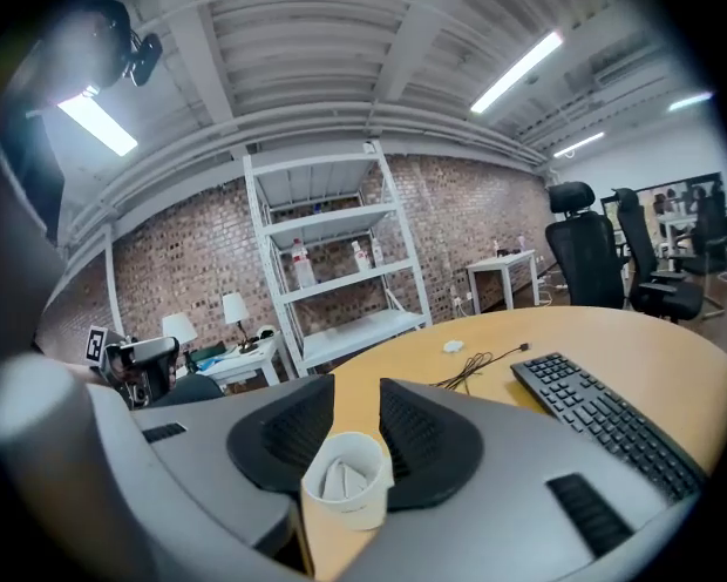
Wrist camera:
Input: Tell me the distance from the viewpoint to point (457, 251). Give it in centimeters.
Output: 199.4
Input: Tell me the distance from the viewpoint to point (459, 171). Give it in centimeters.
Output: 202.7
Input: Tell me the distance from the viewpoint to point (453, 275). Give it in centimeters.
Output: 197.5
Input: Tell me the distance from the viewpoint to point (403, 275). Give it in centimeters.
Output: 181.6
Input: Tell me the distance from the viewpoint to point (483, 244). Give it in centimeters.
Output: 211.5
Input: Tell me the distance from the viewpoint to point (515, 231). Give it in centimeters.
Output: 232.2
